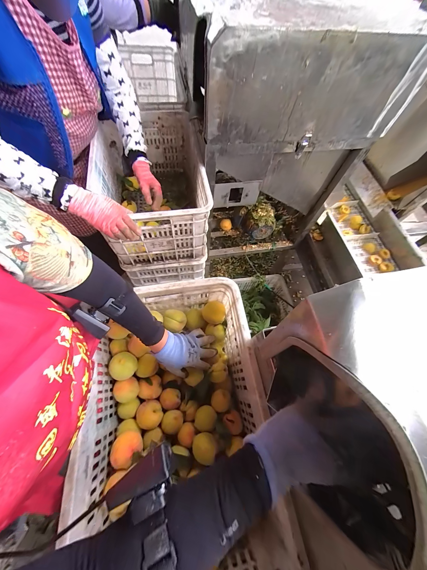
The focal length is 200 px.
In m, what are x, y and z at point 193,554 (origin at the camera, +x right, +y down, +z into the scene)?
(-0.018, 0.242, 0.181)

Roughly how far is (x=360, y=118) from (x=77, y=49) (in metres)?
0.782

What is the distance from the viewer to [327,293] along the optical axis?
0.578 feet

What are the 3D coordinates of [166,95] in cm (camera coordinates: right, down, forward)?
(-25.1, -100.4, 106.3)

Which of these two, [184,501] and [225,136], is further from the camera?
[225,136]

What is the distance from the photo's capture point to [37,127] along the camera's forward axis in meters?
0.474

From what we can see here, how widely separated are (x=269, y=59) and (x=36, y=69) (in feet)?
1.630

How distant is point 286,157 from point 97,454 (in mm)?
974

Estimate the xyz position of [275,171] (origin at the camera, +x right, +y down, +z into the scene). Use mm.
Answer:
(239, -438, 772)

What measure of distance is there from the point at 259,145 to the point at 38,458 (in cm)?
79.9

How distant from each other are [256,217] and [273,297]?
0.579 metres

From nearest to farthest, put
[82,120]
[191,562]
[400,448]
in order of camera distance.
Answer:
[400,448], [191,562], [82,120]

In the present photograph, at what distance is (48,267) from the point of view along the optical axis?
245 millimetres

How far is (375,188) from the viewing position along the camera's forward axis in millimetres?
1298

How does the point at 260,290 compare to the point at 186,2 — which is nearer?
the point at 186,2

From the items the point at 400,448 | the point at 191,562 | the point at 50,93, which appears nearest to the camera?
the point at 400,448

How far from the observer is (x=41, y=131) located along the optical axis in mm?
480

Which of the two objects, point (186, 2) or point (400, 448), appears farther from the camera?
point (186, 2)

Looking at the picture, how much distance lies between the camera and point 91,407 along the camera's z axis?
38.5 centimetres

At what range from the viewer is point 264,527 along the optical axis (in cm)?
39.8

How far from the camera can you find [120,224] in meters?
0.524

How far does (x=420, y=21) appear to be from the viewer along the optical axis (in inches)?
19.96

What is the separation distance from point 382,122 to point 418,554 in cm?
96.2
